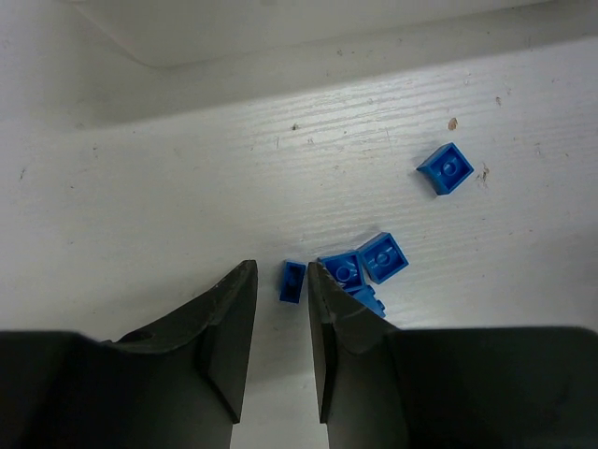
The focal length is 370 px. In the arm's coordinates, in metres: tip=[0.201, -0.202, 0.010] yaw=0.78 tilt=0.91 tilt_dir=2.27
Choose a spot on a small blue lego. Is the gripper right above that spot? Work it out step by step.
Small blue lego: pixel (293, 281)
Going straight down, the gripper lands at: (286, 268)
Gap right in the picture ≈ 0.004 m
Gap up in the picture ≈ -0.005 m
Picture right, in the arm's axes = (cos(yaw), sin(yaw)) = (cos(0.78), sin(0.78)) = (0.711, 0.703)
Picture up, in the arm's axes = (-sin(yaw), cos(yaw)) = (-0.703, 0.711)
Move = gap right * picture right + gap up * picture up = 0.004 * (0.711, 0.703) + (-0.005) * (-0.703, 0.711) = (0.006, -0.001) m
New position = tip + move = (0.201, -0.202) + (0.006, -0.001) = (0.207, -0.203) m
Distance to move = sqrt(0.006^2 + (-0.001)^2) = 0.006 m
Lined up (within 0.02 m)? 0.006 < 0.02, so yes
